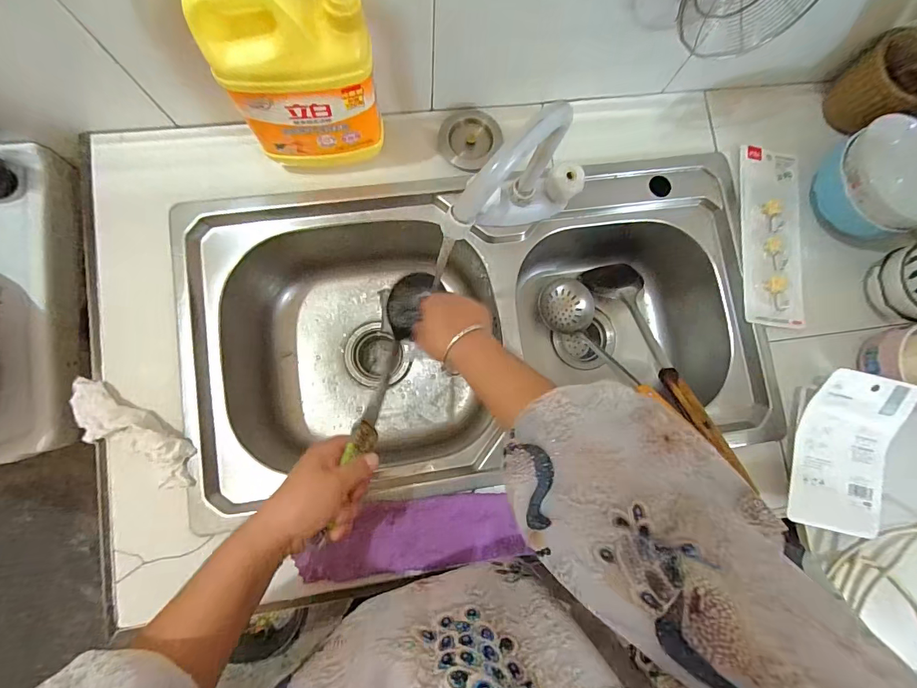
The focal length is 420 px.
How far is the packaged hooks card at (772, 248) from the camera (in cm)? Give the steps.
Edges: (767, 150), (774, 327)
Actual span ≈ 24.1 cm
Apparent span = √((774 - 767)² + (327 - 150)²) = 177 px
Depth = focal length × actual span / apparent span = 420 × 24.1 / 177 = 57.2 cm
